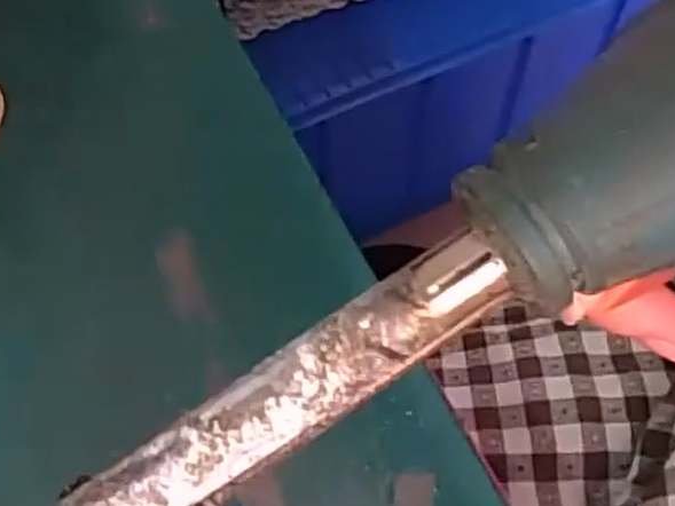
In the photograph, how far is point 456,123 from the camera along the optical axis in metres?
0.95

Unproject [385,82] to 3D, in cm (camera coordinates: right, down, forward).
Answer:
(4.9, -17.3, 87.5)

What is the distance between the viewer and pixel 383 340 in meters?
0.13

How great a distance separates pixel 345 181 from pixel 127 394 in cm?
76.0

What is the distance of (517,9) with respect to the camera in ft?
3.02

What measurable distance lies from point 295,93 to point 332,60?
0.194 feet

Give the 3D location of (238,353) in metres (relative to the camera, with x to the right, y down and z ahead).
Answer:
(-0.026, 0.026, 0.223)

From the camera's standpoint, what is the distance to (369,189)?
38.55 inches

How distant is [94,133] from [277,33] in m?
0.69

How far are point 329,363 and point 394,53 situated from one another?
802mm

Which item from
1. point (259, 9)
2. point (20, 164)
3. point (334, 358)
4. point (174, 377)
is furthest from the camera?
point (259, 9)

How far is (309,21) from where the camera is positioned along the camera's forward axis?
92.2 cm

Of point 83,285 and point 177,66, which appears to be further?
point 177,66

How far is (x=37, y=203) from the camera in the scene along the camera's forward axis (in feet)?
0.80

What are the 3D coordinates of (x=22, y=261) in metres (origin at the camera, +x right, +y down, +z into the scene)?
(-0.087, 0.002, 0.235)

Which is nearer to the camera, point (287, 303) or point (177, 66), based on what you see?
point (287, 303)

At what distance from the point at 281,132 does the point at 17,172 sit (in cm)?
7.8

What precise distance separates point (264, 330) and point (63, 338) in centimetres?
5.4

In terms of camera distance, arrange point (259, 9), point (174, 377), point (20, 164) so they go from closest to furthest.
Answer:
point (174, 377) < point (20, 164) < point (259, 9)

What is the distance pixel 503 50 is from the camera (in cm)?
90.7

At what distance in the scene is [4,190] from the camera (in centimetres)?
24.6

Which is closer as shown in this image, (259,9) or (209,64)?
(209,64)

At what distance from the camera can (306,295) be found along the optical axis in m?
0.23
